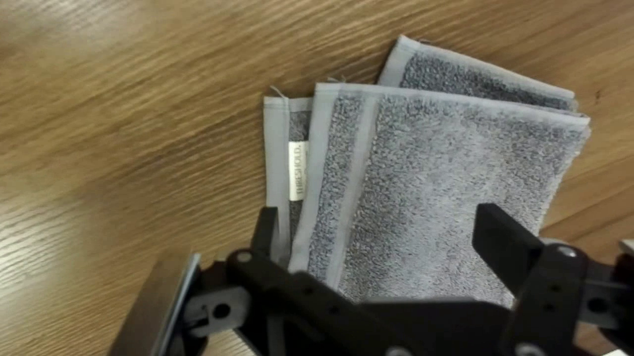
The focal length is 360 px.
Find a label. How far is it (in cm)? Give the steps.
Position in the image: (298, 170)
Edge pixels: (298, 141), (298, 201)
Size in pixels = 201 − 141 = 60 px
Physical size ≈ 4.3 cm
Depth = focal length × physical size ÷ size in pixels = 360 × 4.3 ÷ 60 = 25.8 cm
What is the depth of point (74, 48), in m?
0.21
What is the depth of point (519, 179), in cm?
27.4
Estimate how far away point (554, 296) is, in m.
0.09
